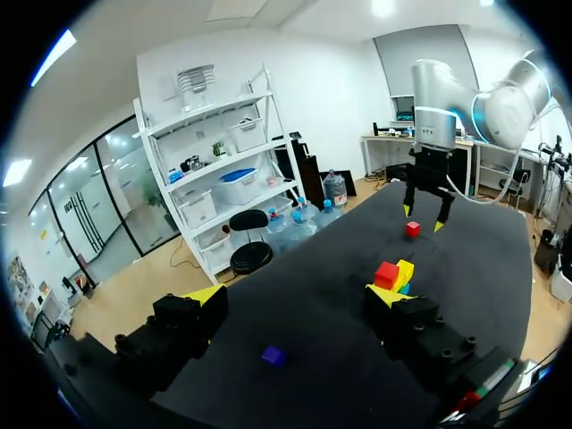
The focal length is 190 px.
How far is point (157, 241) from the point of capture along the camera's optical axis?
8.446 ft

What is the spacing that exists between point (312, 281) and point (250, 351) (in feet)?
0.71

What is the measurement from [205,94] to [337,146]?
6.073 ft

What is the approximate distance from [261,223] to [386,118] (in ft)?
9.61

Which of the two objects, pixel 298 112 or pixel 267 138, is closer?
pixel 267 138

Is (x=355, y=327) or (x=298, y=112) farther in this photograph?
(x=298, y=112)

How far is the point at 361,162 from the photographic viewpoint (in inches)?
108.61

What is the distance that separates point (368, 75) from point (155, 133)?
3.05 m

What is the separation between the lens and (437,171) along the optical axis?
298 mm

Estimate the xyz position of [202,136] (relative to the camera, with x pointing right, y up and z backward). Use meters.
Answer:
(-0.895, 0.797, -1.548)

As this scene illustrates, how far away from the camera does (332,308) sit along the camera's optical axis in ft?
1.14

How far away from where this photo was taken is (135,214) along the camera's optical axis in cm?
221.4

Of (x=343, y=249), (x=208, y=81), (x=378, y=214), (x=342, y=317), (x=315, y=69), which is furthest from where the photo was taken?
(x=315, y=69)

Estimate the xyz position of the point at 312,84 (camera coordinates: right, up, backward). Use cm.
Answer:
(22.6, 170.6, -195.2)

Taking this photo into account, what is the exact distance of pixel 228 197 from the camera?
155.7 cm

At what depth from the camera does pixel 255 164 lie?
6.357 ft

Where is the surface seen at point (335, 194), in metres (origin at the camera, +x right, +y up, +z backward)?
(0.475, 0.278, -2.138)

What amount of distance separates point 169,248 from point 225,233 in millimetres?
1744

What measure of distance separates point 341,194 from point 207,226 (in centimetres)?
149.9

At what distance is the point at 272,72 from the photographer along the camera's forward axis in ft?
5.47

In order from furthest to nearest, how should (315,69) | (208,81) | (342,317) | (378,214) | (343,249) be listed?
(315,69), (208,81), (378,214), (343,249), (342,317)

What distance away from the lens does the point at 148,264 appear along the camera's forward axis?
2139 mm

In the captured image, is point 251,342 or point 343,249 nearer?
point 251,342
